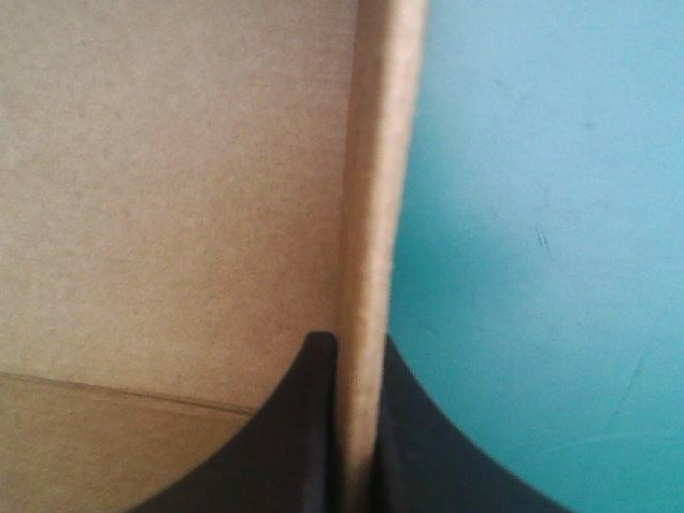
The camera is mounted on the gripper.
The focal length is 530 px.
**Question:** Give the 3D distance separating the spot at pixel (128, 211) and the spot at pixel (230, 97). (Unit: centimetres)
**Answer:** 5.6

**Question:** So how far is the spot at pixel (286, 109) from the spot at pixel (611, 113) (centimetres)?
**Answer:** 10.1

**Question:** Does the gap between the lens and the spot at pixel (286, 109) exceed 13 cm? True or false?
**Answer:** true

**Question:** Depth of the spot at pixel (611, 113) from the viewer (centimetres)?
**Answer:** 16.0

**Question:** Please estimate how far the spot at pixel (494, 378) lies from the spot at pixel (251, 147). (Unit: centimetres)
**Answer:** 11.3

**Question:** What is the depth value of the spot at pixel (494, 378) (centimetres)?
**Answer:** 18.1

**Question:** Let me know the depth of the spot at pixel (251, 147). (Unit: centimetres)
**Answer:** 18.1

